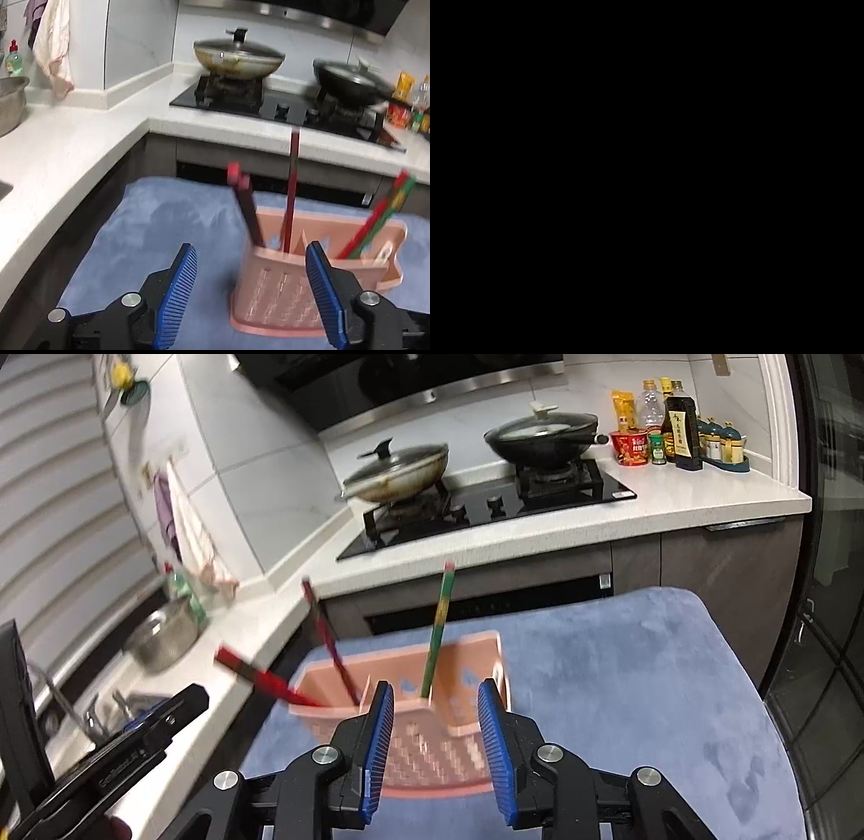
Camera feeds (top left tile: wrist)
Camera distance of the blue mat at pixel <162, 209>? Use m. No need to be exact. The camera is 0.46 metres from the blue mat at pixel <162, 209>.
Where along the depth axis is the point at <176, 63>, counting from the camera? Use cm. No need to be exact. Its depth is about 115 centimetres.
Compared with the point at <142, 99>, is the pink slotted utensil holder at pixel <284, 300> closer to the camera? Yes.
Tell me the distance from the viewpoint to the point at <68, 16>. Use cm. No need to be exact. The camera is 55 centimetres from the point at <68, 16>.
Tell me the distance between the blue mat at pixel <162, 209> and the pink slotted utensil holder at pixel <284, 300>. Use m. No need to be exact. My estimate is 0.28 metres.
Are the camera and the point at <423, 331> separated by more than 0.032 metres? Yes.
